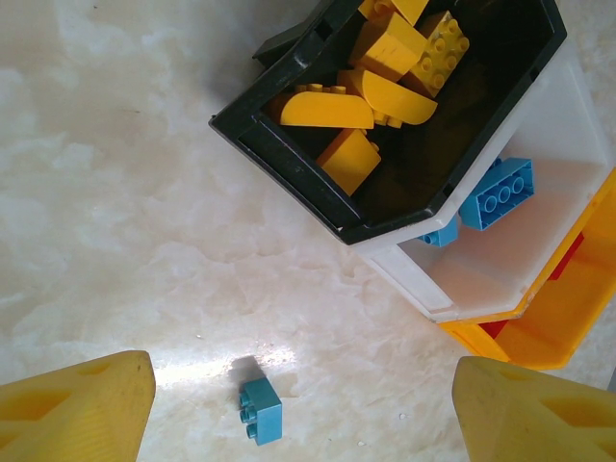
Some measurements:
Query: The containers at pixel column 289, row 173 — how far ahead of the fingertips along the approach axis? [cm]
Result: Depth-wise, along the approach, the containers at pixel column 289, row 173 lies in front of the fingers by 14.3 centimeters.
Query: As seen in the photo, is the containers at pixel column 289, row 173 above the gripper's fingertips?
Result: Yep.
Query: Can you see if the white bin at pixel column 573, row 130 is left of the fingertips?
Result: Nope.
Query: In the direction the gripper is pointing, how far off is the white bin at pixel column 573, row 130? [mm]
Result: In the gripper's forward direction, the gap from the tips to the white bin at pixel column 573, row 130 measures 212 millimeters.
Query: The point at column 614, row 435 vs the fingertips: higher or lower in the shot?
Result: In the shot, the point at column 614, row 435 appears lower than the fingertips.
